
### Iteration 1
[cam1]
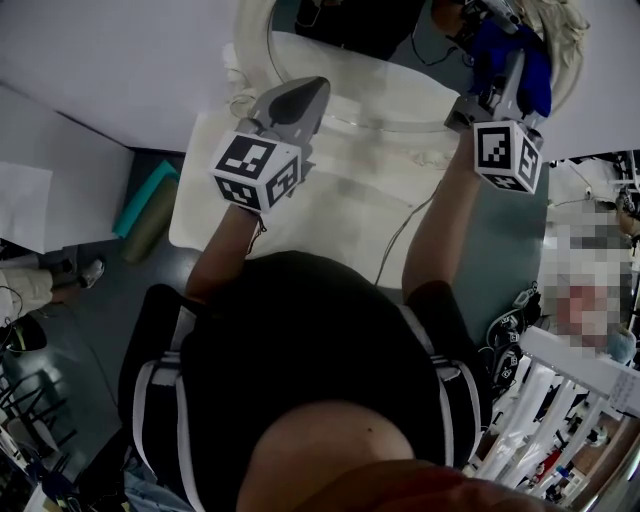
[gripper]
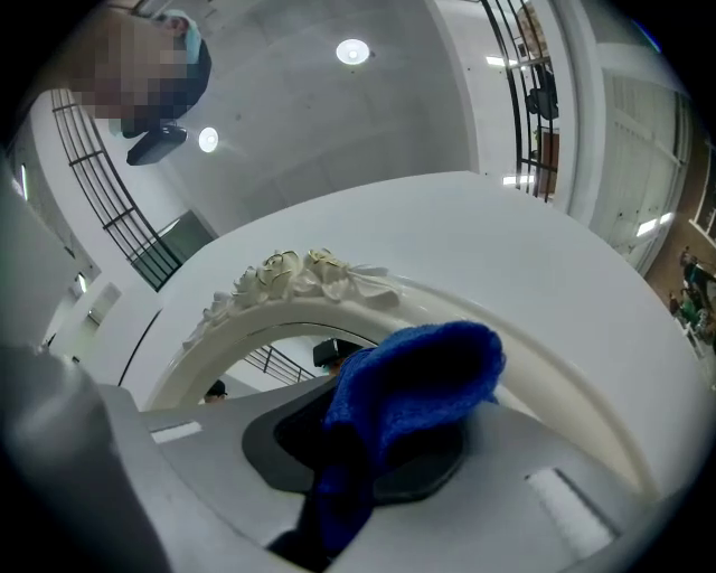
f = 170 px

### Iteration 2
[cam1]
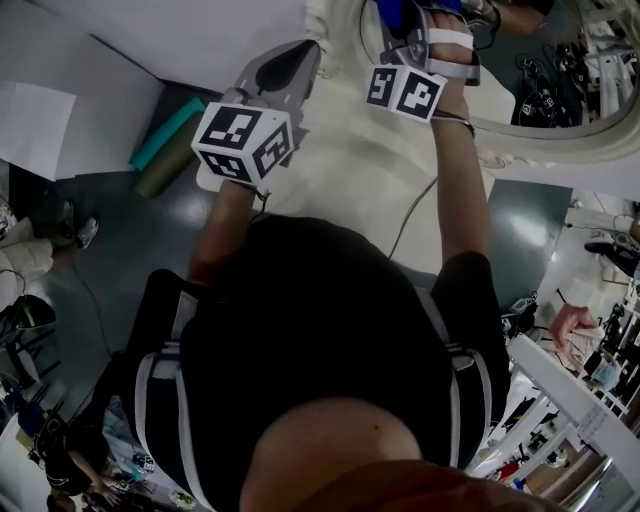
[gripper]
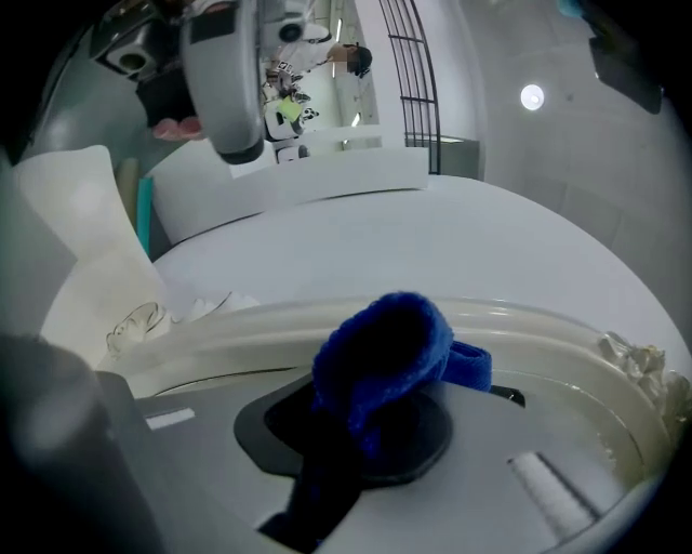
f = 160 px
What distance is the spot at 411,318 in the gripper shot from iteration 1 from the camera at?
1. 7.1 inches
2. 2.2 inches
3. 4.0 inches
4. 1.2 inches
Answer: 3
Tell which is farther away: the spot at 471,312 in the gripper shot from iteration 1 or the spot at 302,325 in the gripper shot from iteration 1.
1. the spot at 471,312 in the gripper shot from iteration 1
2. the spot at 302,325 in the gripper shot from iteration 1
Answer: 2
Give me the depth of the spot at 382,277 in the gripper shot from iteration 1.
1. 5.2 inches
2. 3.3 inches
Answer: 1
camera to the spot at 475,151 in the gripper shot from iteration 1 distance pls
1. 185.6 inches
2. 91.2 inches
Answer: 2
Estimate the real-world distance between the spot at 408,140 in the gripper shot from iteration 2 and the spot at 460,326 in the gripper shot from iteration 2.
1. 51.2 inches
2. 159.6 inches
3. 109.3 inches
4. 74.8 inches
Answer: 2
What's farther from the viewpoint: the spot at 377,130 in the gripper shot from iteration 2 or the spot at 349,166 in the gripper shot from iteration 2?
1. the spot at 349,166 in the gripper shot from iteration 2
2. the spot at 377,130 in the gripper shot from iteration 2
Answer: 2
